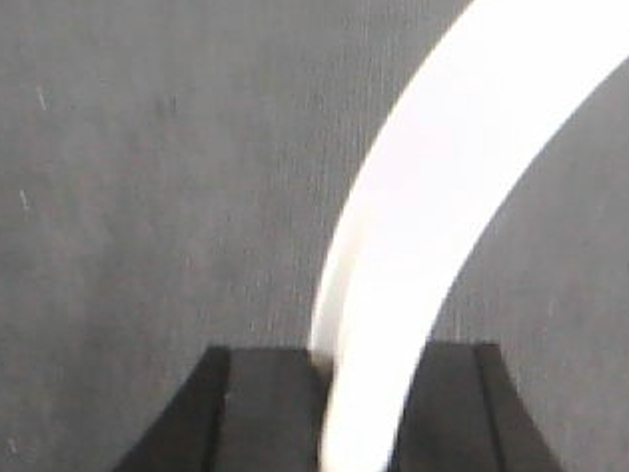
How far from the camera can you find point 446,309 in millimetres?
341

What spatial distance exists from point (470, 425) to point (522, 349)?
0.25 m

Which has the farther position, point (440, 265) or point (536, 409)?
point (536, 409)

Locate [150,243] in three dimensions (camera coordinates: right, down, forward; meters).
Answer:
(-0.057, 0.002, 0.348)

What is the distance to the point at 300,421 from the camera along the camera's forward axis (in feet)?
0.31

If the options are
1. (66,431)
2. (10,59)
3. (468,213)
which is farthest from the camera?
(10,59)

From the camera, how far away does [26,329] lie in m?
0.33

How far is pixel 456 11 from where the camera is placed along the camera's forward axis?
0.42 m

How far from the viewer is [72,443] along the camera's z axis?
0.31m

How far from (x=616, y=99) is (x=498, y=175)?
330mm

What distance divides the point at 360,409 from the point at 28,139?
30.5cm

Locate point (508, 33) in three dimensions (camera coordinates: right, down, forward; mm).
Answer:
(18, -18, 88)

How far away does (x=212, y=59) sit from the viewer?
0.40m

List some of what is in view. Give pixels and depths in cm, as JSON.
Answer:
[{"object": "dark grey woven mat", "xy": [78, 95], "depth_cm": 38.5}]

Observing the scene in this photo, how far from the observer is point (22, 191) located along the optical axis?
359 millimetres

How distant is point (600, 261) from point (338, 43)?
5.50 inches

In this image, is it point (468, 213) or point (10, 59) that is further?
point (10, 59)

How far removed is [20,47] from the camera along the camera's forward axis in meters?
0.40
